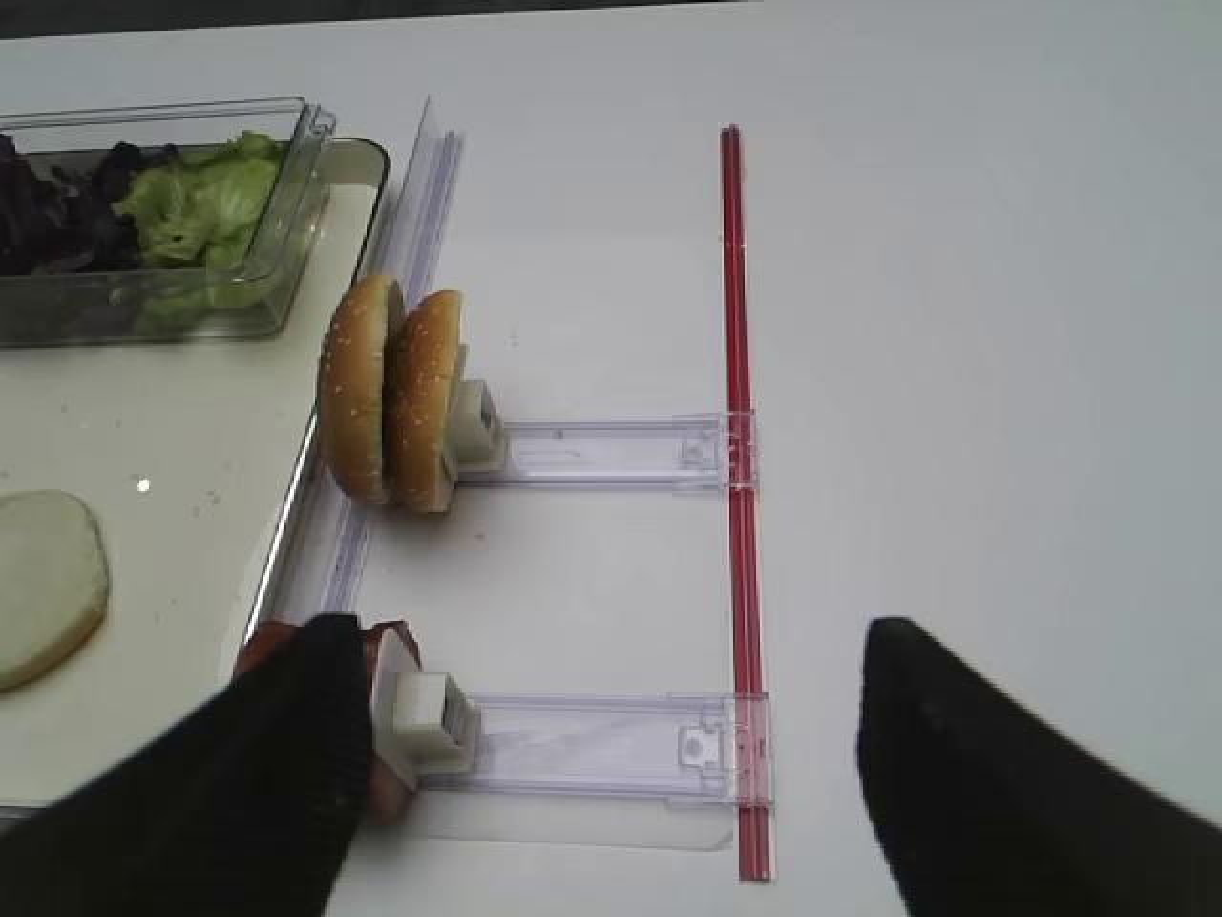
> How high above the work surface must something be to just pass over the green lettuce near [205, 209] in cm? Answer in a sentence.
Its top is 3.4 cm up.
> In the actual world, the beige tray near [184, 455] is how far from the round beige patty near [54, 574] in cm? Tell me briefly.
Just about 7.4 cm.
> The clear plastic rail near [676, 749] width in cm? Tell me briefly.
Somewhere near 3.3 cm.
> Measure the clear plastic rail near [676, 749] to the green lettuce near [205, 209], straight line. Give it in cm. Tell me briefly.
Approximately 36.5 cm.
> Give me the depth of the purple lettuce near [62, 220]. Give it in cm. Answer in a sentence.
The purple lettuce near [62, 220] sits about 47.7 cm away.
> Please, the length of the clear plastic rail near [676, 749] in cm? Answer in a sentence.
It comes to about 10.5 cm.
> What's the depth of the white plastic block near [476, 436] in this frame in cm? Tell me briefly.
About 38.7 cm from the camera.
